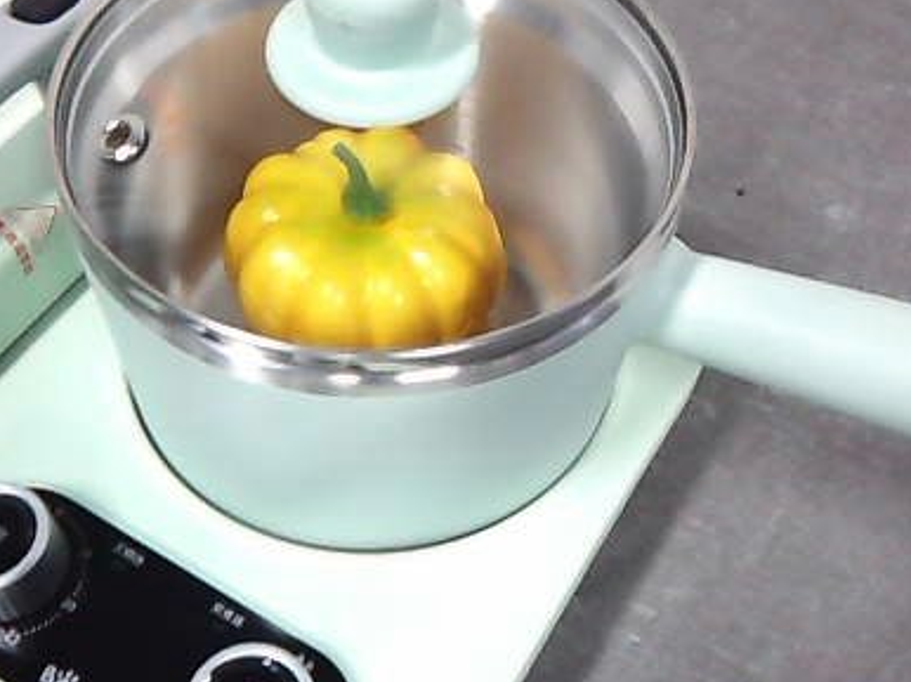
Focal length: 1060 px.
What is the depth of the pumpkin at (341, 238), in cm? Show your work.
Real size ≈ 8.0 cm
Opposite edges: (223, 238), (503, 238)
Size in the image = 503 - 223 = 280 px
Distance from the camera = focal length × real size / size in the image = 1060 × 8.0 / 280 = 30.3 cm
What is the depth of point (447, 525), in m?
0.294
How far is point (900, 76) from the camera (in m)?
0.482
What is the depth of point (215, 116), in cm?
30.2
